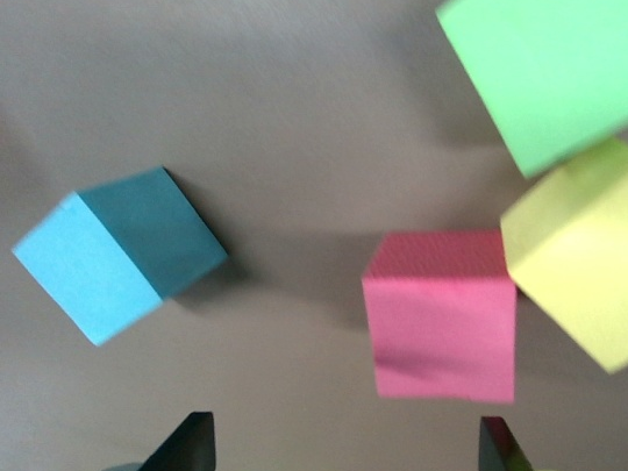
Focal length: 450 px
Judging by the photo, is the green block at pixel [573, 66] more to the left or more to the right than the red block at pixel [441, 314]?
Right.

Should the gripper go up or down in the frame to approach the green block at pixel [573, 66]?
Up.

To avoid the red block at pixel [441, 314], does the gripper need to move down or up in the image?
Down.

